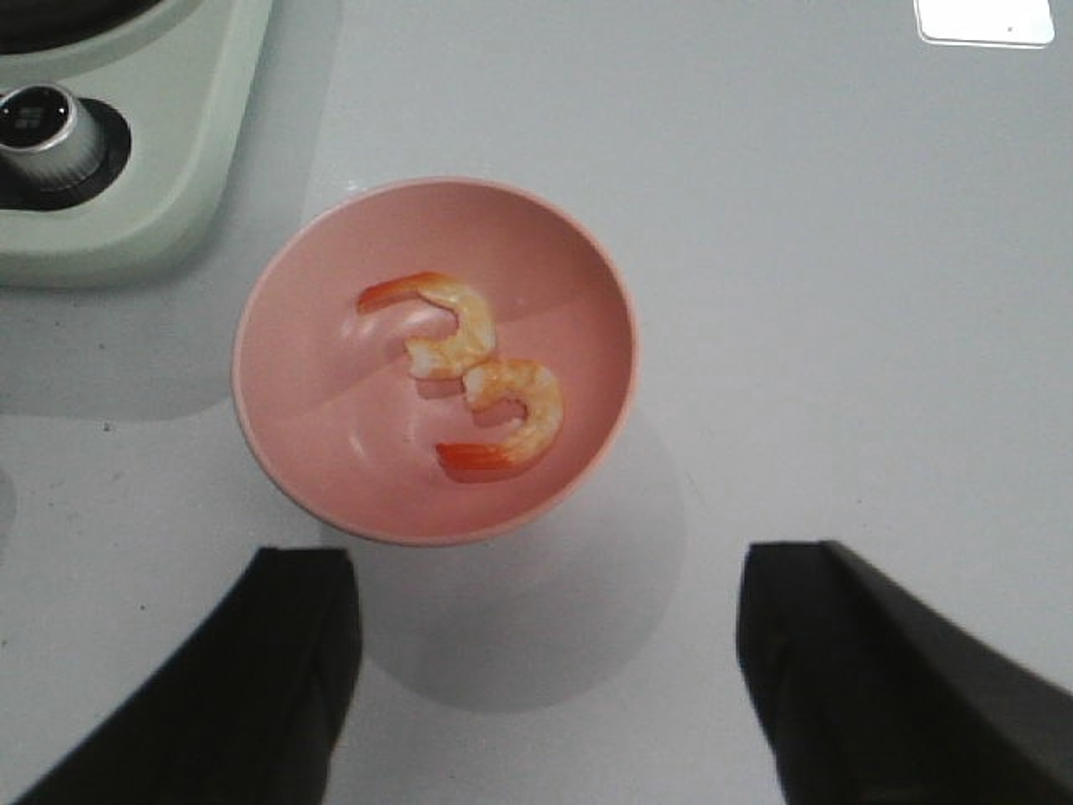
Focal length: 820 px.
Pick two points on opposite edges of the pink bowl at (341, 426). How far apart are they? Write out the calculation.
True size ≈ 13.2 cm
Edge pixels: (233, 362), (636, 362)
Size in pixels = 636 - 233 = 403 px
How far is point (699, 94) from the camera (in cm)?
39.2
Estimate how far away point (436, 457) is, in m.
0.312
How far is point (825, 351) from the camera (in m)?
0.337
